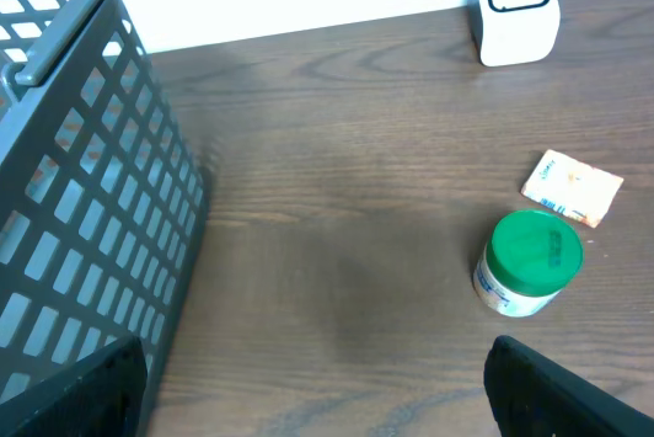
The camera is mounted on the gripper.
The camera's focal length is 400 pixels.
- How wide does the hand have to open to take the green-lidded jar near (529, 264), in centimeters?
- About 6 cm
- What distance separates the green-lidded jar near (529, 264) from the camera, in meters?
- About 0.30 m
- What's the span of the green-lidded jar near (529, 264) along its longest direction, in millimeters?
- About 97 mm
